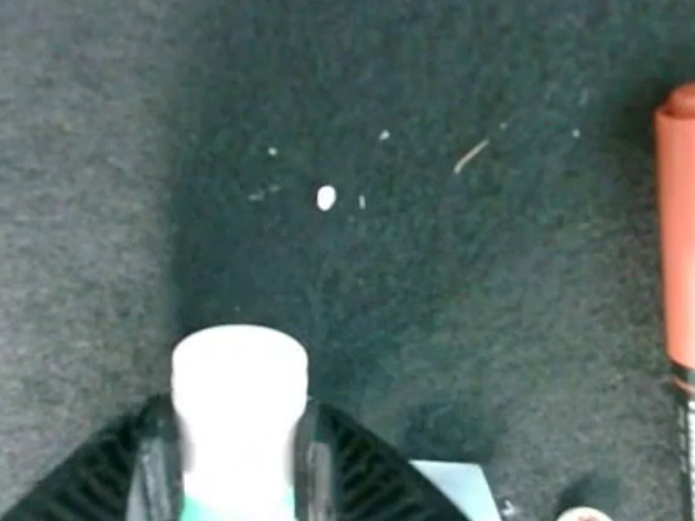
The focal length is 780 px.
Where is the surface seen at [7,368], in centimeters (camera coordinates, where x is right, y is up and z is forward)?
(-5.9, -1.9, 13.1)

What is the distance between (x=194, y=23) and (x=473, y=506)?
0.094m

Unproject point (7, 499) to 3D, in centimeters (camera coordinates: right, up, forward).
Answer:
(-6.4, -4.5, 14.2)

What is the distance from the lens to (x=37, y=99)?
0.378ft

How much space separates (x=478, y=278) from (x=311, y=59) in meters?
0.045

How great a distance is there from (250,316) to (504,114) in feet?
0.169

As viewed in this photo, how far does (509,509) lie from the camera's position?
15.2 cm

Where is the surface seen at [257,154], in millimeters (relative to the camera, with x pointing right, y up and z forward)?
(-14, 17, 122)

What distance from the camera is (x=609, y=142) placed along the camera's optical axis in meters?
0.127

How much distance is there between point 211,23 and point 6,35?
30 millimetres

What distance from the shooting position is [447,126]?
4.85 inches

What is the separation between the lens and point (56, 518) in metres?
0.096

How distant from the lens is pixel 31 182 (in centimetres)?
11.9

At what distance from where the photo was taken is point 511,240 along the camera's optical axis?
13.1cm

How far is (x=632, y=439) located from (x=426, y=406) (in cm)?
3.9

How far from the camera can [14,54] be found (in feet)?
0.369

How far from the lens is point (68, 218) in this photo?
122 millimetres
